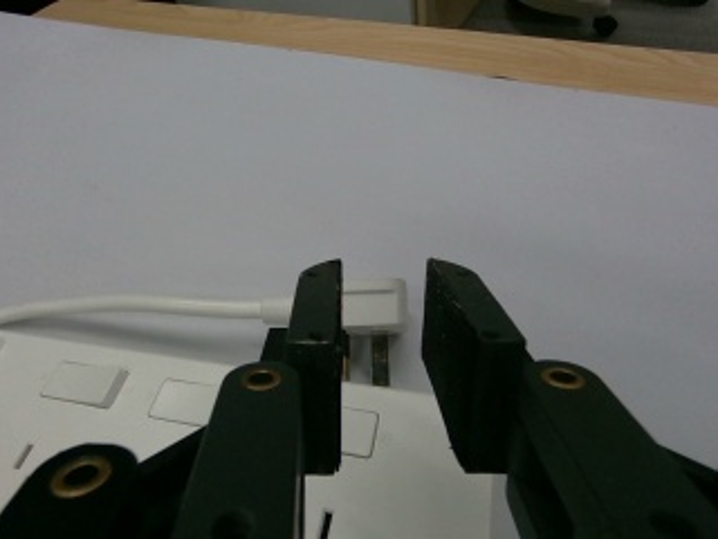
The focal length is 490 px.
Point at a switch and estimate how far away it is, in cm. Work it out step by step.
Pixel: (84, 385)
Endpoints: (80, 403), (87, 364)
Size in the image = √((87 − 80)² + (403 − 364)²) = 40 px
Actual size ≈ 1.4 cm
Distance from the camera = focal length × actual size ÷ size in the image = 490 × 1.4 ÷ 40 = 17.1 cm
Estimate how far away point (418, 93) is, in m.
0.300
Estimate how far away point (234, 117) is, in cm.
31.2
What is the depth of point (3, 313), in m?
0.217
